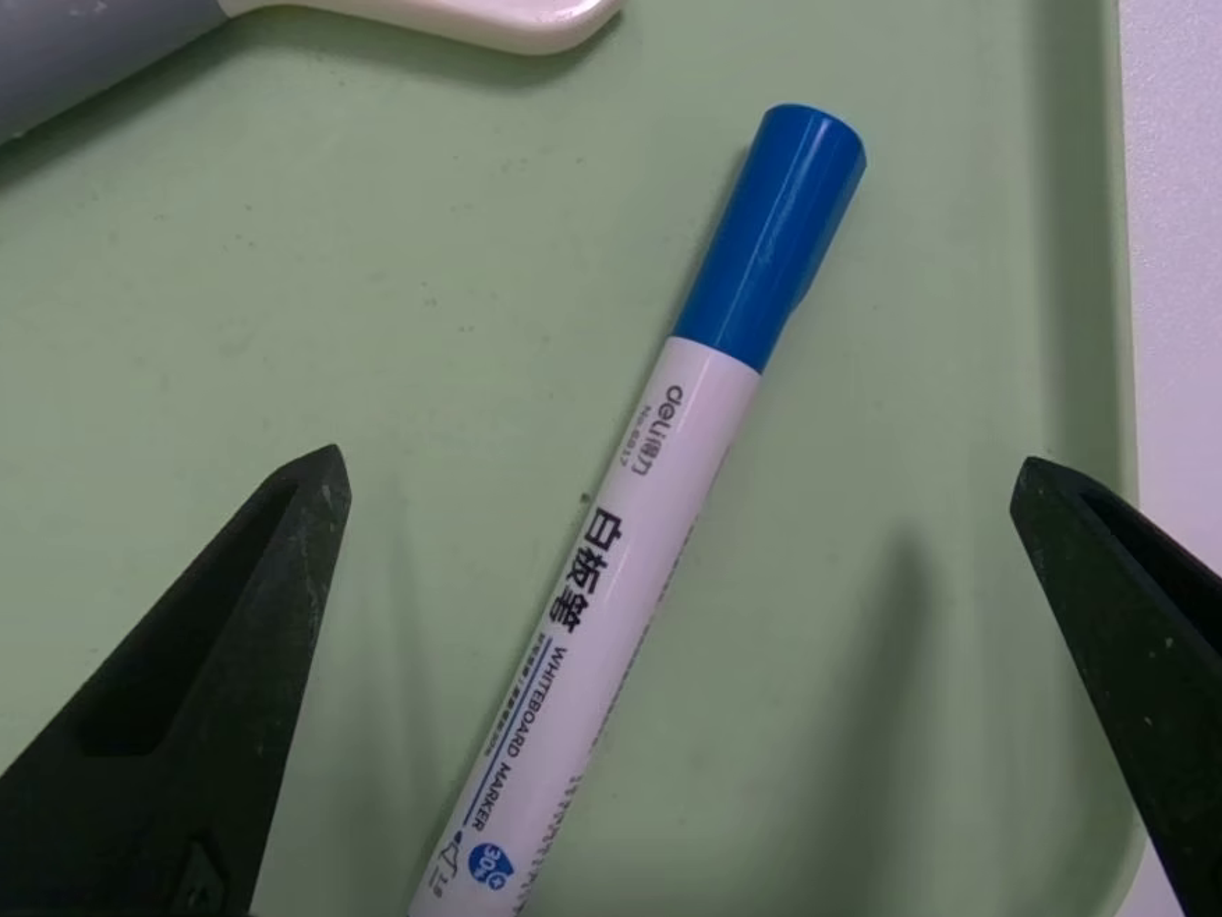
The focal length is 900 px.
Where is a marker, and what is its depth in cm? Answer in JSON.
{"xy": [594, 626], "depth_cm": 13.4}
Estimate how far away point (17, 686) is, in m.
0.146
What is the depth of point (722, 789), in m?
0.151
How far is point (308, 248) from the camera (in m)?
0.142
